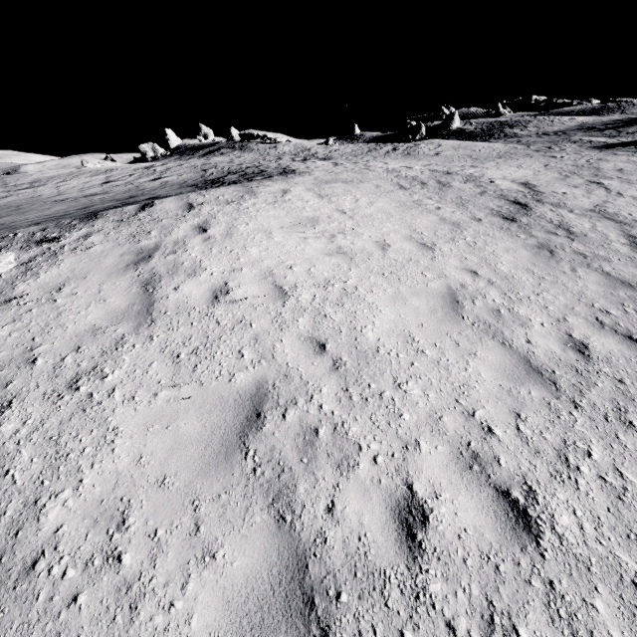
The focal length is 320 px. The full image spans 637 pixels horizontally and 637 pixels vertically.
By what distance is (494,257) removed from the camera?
293 inches

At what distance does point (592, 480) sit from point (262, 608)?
3.53 m

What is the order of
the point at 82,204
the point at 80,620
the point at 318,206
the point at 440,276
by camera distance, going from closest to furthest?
the point at 80,620
the point at 440,276
the point at 318,206
the point at 82,204

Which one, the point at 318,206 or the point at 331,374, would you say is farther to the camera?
the point at 318,206

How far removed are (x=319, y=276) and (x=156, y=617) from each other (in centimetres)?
502

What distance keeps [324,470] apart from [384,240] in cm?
583

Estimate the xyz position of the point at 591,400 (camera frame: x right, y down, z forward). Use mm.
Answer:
(3642, 1095, 4246)

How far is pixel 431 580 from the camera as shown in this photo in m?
2.68

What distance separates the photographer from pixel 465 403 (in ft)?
13.3

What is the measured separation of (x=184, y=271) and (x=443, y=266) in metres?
5.31

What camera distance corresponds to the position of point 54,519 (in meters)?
2.91

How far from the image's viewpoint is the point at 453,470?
3383mm

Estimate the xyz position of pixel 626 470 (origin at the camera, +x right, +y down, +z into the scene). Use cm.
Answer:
(338, 167, 350)

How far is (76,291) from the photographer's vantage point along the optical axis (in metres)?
5.37

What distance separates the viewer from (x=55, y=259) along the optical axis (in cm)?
606

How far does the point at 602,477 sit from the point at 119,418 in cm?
539

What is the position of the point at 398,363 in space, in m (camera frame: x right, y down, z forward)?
(1.13, 0.64, 4.49)

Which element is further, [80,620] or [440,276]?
[440,276]

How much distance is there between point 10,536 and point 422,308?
573 cm

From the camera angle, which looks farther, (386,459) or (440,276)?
(440,276)

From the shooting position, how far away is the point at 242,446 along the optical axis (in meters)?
3.49

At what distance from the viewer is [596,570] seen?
2.77 metres

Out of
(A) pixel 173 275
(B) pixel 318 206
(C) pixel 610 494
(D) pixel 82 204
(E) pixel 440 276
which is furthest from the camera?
(D) pixel 82 204
